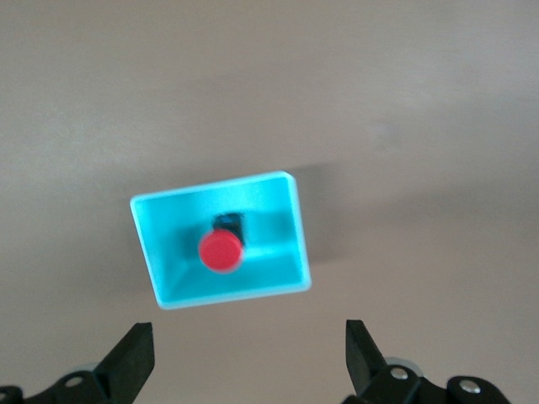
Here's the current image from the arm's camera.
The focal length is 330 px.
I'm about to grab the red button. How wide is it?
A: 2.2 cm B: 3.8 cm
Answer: B
